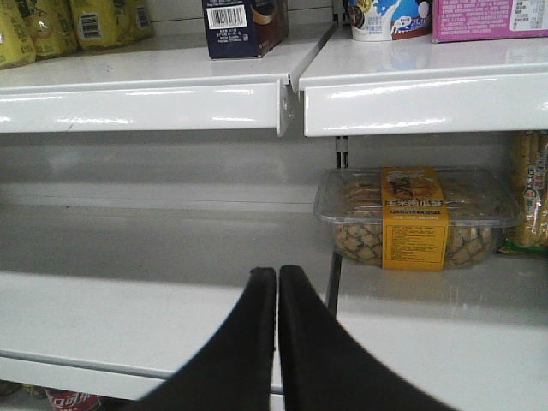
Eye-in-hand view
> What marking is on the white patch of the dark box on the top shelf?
A black barcode
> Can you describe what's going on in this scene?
A dark gripper reaches up from the bottom of the picture toward white store-style shelves. The middle shelf is mostly empty apart from a few packaged foods on the right, and more packages sit on the shelf above. A few items can also be glimpsed at the lower left.
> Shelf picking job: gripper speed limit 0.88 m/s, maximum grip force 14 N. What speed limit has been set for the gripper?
0.88 m/s
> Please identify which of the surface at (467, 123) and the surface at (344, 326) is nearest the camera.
the surface at (467, 123)
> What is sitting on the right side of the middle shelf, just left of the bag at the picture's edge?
A clear plastic container of snacks
